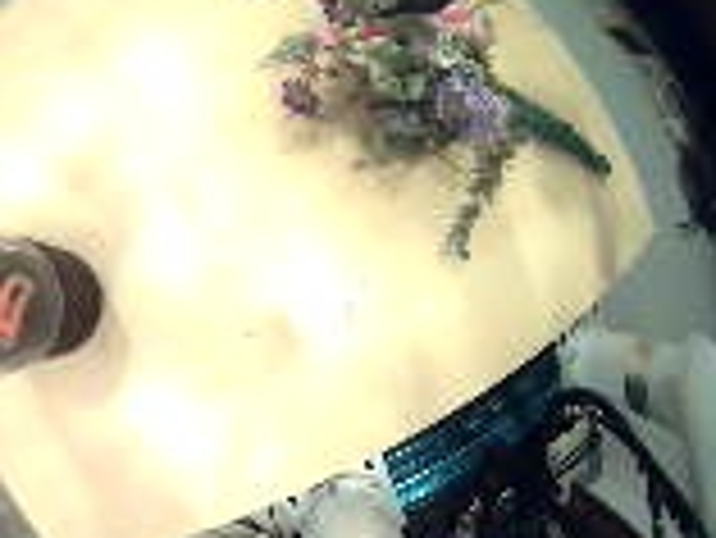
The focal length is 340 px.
### how far away is point (216,330) from the camera in this shot
No need to be exact. Say it as you would aloud.
Thirty-two centimetres

### Point (385,129) vs point (344,430): how much deeper into the scene is the first? No need to be exact. Say it as you would aloud.
Six centimetres

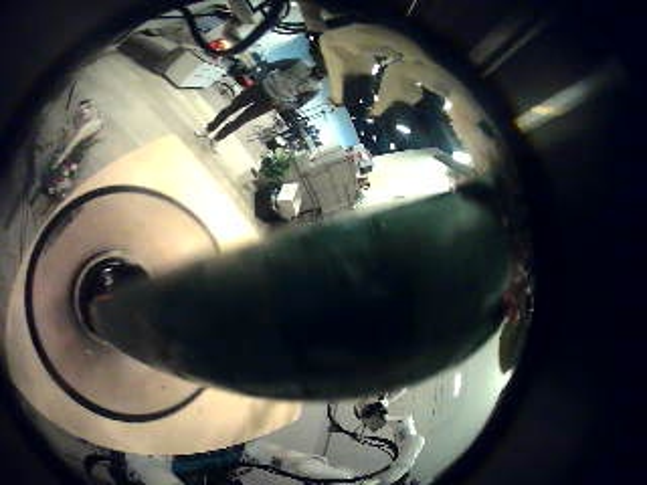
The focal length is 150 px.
### how far away is point (271,176) from the camera in this shot
No need to be exact. Say it as you would aloud.
One hundred seventy centimetres

### Point (280,184) vs point (154,176): how much deeper into the scene is the first? No need to be exact. Say it as you would aloud.
One hundred sixty-six centimetres

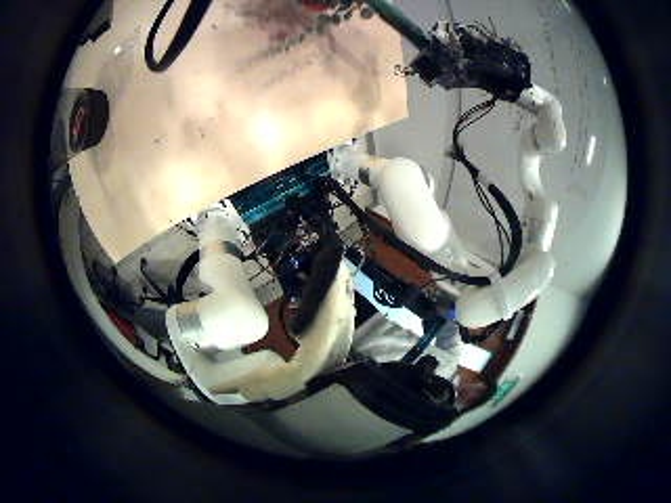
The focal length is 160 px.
### how far away is point (353,158) from the camera in this shot
No need to be exact. Say it as you would aloud.
Fifty-one centimetres

### Point (393,59) vs point (282,91): how much deeper into the scene is the first? No need to be exact. Say it as you would aloud.
Twenty centimetres

